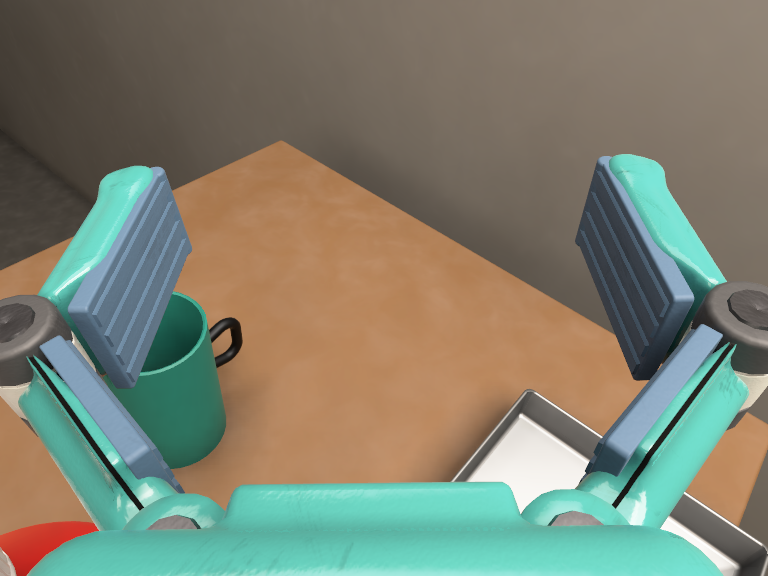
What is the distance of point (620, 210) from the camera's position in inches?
4.49

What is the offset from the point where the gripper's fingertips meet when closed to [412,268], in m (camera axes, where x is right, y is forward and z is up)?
(0.029, 0.428, -0.001)

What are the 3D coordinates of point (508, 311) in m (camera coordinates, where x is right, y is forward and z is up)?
(0.118, 0.533, -0.022)

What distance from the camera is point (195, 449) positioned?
389 millimetres

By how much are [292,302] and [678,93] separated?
0.408 m

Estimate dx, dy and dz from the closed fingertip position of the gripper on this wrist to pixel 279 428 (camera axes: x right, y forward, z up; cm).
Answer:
(-7.8, 29.0, -12.6)

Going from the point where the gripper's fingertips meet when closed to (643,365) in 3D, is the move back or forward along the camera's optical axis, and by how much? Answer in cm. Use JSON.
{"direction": "back", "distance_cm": 2.8}

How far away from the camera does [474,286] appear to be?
1.814ft

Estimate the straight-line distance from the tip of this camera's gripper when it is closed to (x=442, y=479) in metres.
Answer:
0.319

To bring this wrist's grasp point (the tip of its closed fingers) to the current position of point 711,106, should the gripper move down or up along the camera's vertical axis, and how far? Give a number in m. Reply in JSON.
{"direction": "up", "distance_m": 0.145}

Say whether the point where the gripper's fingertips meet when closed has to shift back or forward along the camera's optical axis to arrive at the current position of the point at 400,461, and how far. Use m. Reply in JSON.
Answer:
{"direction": "forward", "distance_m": 0.280}

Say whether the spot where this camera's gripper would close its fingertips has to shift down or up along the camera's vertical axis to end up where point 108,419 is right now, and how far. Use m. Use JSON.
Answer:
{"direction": "down", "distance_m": 0.039}

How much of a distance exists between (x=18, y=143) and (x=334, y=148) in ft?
5.416

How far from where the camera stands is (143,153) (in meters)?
1.354

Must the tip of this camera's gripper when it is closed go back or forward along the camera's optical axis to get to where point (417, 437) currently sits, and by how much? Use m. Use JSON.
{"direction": "forward", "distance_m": 0.295}

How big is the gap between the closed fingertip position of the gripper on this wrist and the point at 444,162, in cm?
64.3

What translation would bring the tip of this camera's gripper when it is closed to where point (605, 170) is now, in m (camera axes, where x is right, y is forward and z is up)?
(0.048, -0.013, 0.005)

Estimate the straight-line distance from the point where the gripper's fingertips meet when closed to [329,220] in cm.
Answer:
47.6

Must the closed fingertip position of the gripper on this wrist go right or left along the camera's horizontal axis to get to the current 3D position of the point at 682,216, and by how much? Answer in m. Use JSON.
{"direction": "right", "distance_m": 0.059}
